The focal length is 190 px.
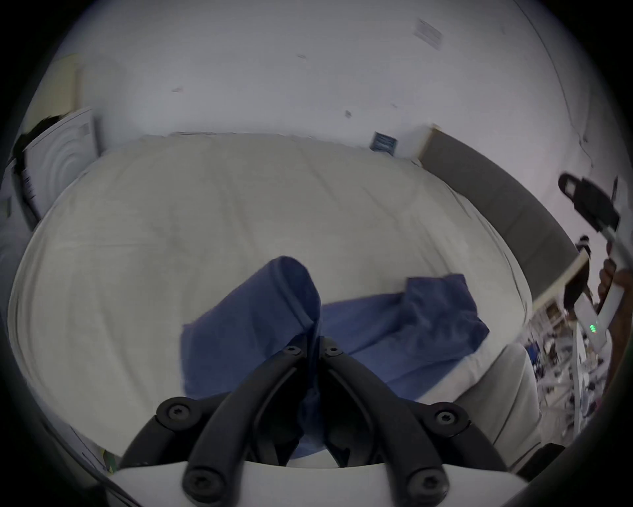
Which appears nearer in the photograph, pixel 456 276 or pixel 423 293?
pixel 423 293

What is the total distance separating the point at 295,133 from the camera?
0.936 metres

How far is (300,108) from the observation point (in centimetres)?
82.7

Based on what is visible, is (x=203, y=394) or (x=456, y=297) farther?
(x=456, y=297)

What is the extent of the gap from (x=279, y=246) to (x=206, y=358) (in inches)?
8.26

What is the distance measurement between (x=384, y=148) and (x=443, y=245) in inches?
37.29

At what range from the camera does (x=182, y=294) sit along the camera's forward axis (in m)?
0.219

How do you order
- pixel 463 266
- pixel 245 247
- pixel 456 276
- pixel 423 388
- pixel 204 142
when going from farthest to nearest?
pixel 204 142 > pixel 463 266 > pixel 456 276 > pixel 245 247 > pixel 423 388

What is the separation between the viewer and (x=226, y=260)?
0.903 ft

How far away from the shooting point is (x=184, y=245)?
0.271m

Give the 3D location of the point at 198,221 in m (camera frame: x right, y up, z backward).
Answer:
(-0.227, 0.062, -0.311)

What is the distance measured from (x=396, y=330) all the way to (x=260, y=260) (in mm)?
237

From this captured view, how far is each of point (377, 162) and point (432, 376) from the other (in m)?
0.888

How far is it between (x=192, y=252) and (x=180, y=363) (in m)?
0.177

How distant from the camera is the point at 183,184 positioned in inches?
14.91

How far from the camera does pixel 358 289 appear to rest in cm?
30.2

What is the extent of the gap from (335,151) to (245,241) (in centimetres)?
70.6

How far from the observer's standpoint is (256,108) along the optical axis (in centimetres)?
77.5

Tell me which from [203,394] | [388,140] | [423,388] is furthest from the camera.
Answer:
[388,140]

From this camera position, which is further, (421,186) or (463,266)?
(421,186)

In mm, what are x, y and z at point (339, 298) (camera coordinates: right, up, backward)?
(34, -68, -282)

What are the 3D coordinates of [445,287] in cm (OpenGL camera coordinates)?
(26.2, -6.7, -32.2)

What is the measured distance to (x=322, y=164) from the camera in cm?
62.4
